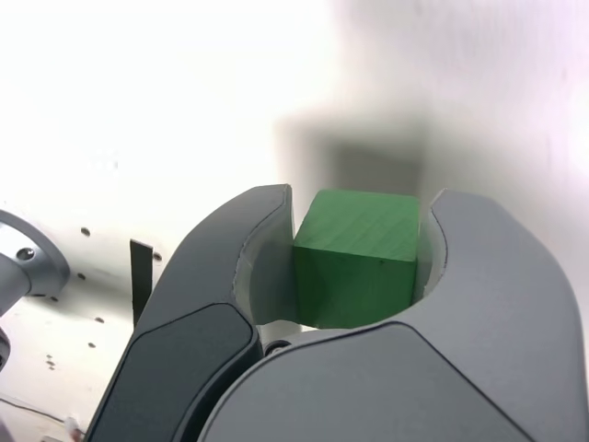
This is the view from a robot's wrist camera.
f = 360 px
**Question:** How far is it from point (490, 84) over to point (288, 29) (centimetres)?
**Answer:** 10.0 centimetres

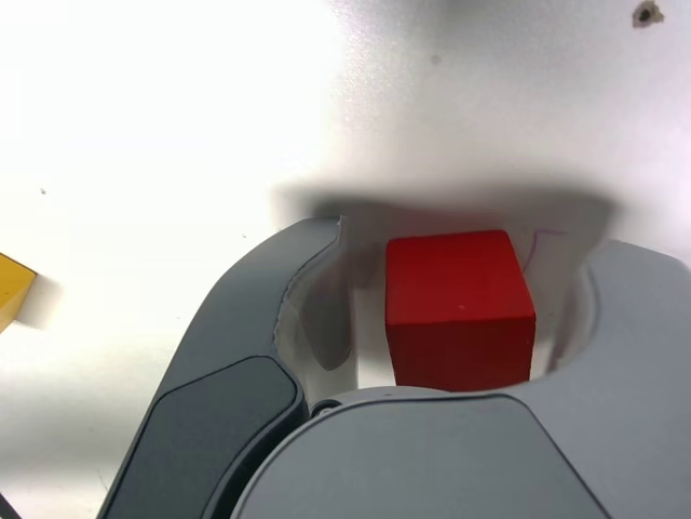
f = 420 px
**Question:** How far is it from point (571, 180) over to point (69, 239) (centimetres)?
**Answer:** 17.8 centimetres

